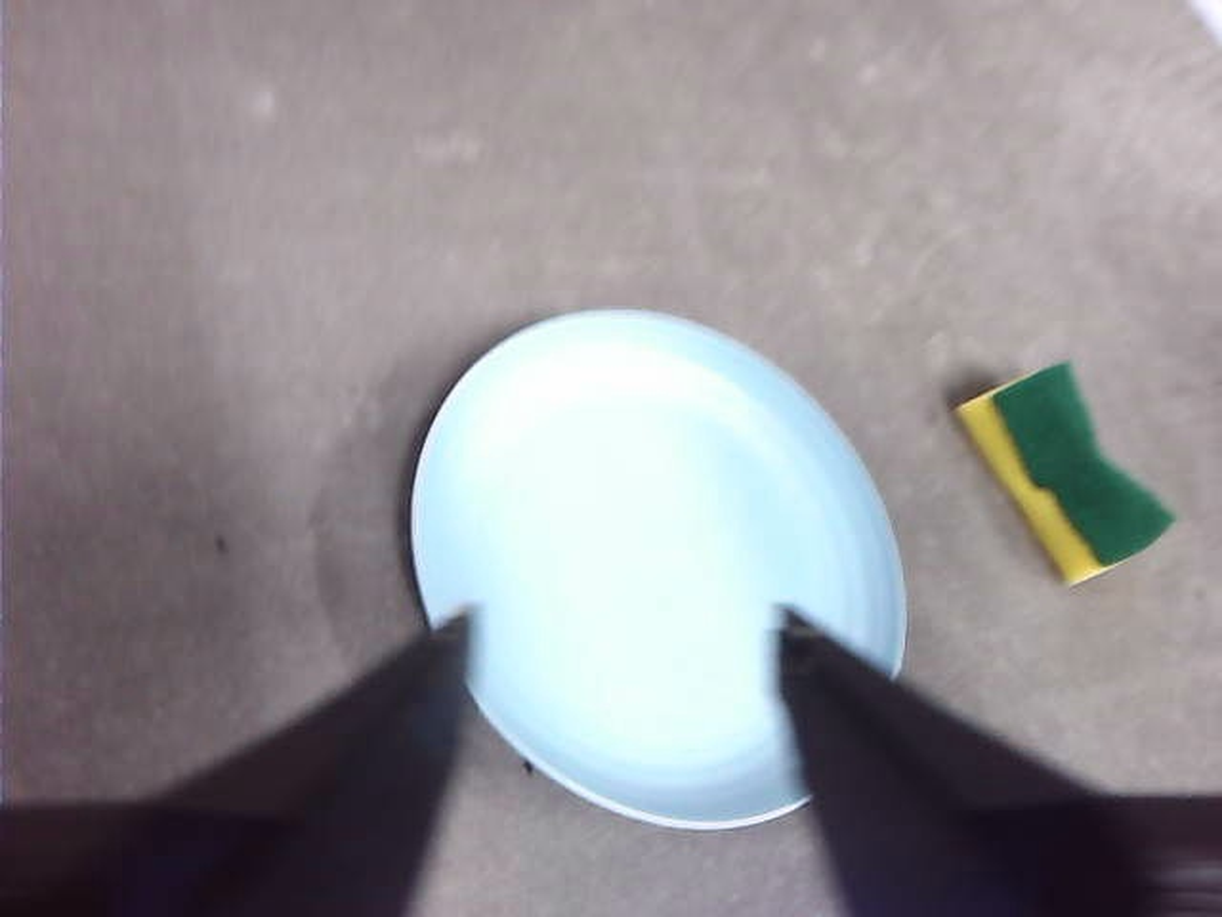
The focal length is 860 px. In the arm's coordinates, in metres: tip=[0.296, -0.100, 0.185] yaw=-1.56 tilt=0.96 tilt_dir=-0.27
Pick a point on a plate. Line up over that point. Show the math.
Plate: pixel (650, 562)
Spot straight below the gripper: (420, 815)
Gap right in the picture ~ 0.076 m
Gap up in the picture ~ 0.095 m
Picture right, in the arm's axes = (cos(yaw), sin(yaw)) = (cos(-1.56), sin(-1.56)) = (0.011, -1.000)
Picture up, in the arm's axes = (-sin(yaw), cos(yaw)) = (1.000, 0.011)
Move = gap right * picture right + gap up * picture up = 0.076 * (0.011, -1.000) + 0.095 * (1.000, 0.011) = (0.096, -0.075) m
Target = tip + move = (0.296, -0.100) + (0.096, -0.075) = (0.392, -0.175) m
Length of the move = sqrt(0.096**2 + (-0.075)**2) = 0.122 m
Lined up already (within 0.02 m)? 0.122 >= 0.02, so no
